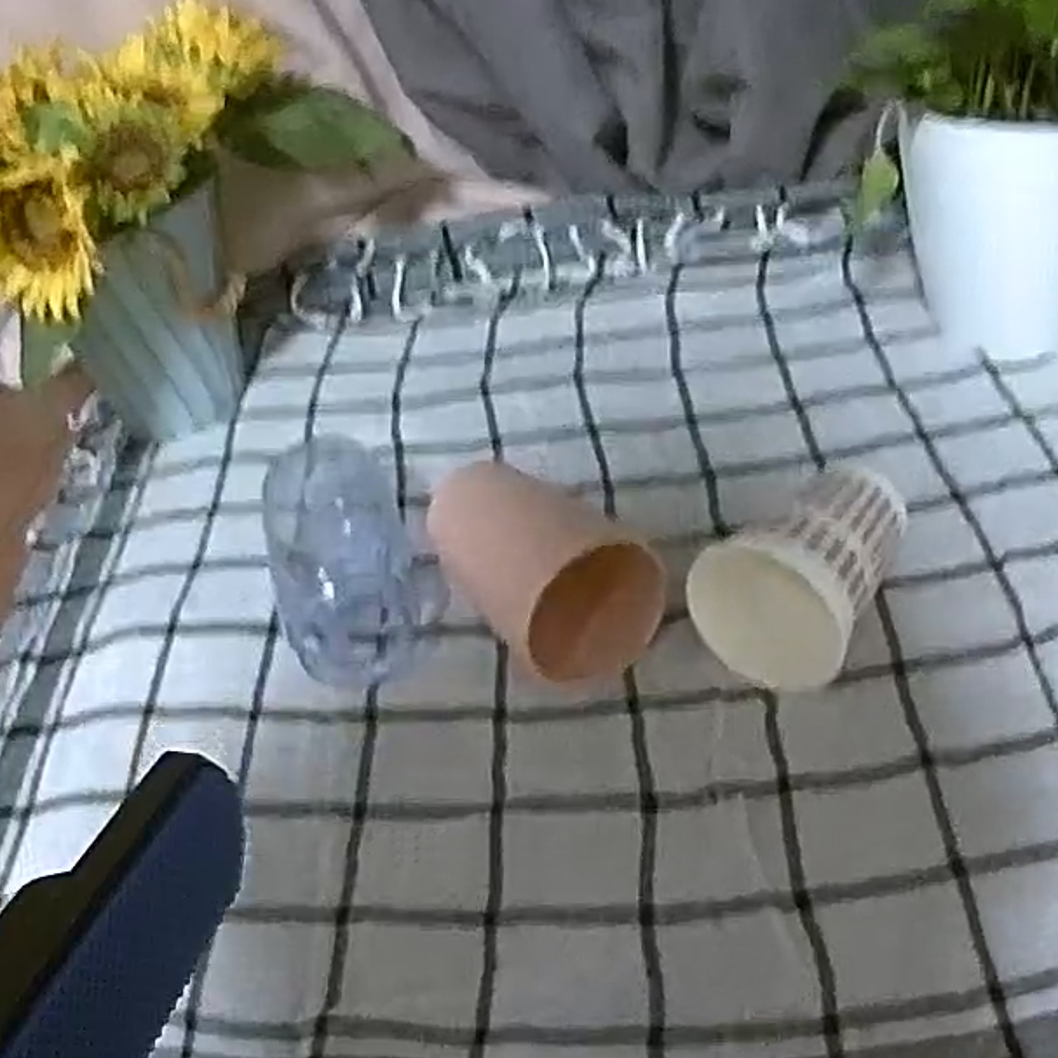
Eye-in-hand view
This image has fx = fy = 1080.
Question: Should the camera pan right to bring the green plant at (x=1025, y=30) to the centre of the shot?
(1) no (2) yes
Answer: (2)

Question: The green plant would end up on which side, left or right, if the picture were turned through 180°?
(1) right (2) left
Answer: (2)

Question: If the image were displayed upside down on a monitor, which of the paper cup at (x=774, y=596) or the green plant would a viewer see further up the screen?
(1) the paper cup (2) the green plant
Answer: (1)

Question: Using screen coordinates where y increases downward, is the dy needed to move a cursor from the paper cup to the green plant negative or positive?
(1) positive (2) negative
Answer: (2)

